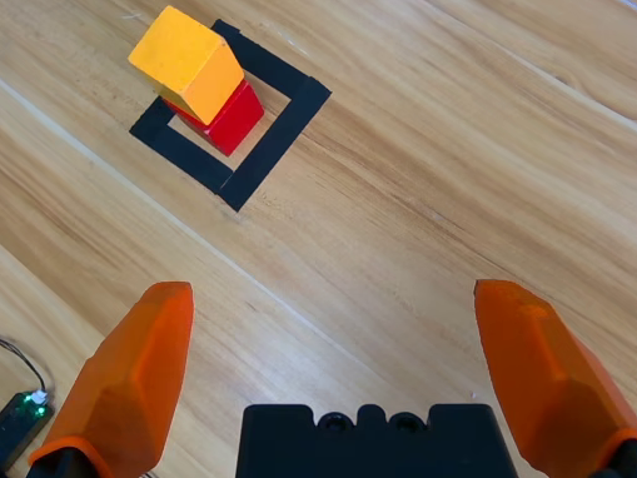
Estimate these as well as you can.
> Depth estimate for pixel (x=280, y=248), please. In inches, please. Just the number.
12.5
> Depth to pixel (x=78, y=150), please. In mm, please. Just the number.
351
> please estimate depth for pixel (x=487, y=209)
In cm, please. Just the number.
30.5
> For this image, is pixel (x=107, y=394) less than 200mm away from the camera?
Yes
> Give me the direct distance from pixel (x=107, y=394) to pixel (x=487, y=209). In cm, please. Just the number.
26.1
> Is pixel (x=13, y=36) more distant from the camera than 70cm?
No
